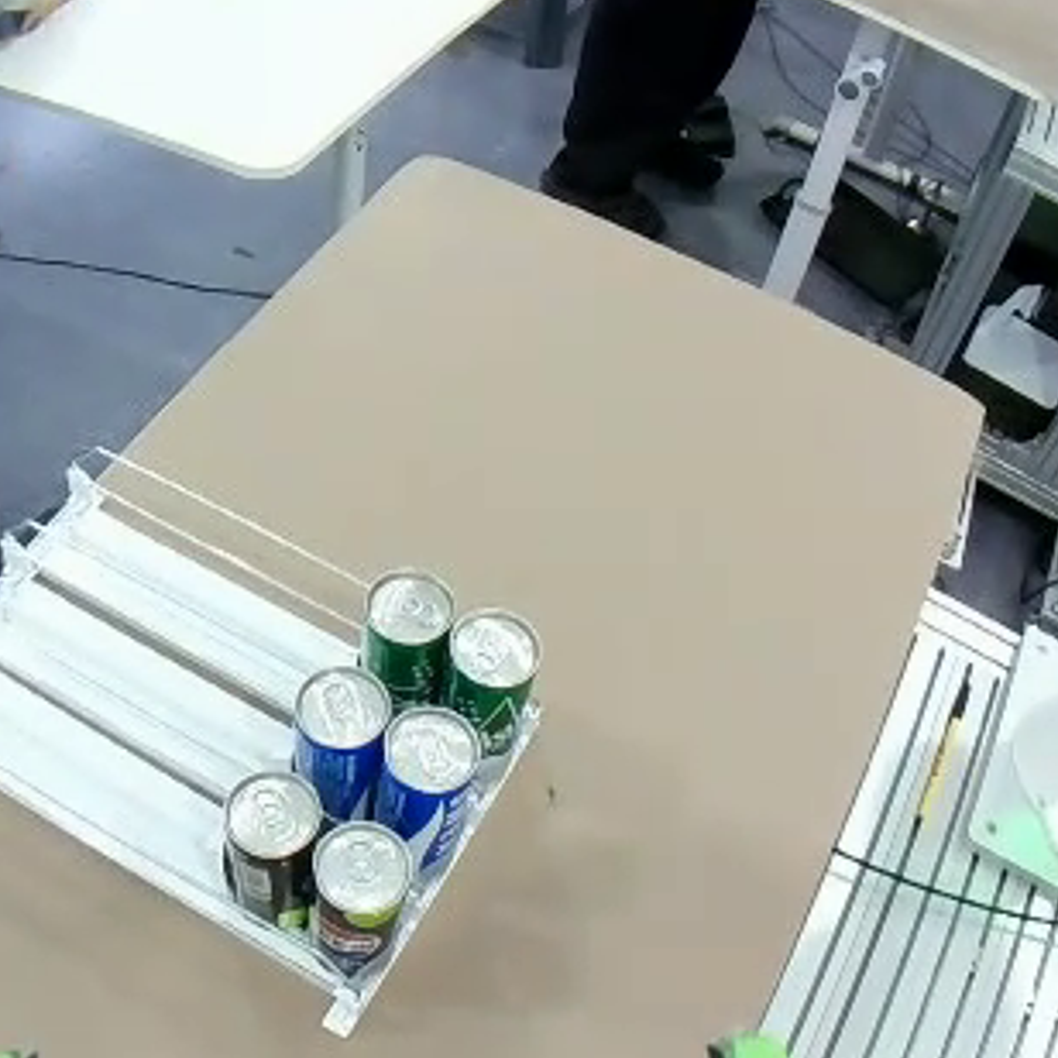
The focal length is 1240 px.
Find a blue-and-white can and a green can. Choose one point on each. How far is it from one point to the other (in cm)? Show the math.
Blue-and-white can: pixel (431, 750), depth ≈ 65.0 cm
Green can: pixel (492, 647), depth ≈ 68.4 cm
Offset in the image plane ≈ 6.6 cm
Depth offset = 68.4 - 65.0 = 3.4 cm
Distance = sqrt(offset in the image plane^2 + depth offset^2) = sqrt(6.6^2 + 3.4^2) = 7.4 cm
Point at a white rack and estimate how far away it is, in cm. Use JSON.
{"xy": [118, 681], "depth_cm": 81.4}
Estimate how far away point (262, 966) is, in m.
0.73
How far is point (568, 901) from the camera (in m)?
0.76
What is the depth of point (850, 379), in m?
1.02
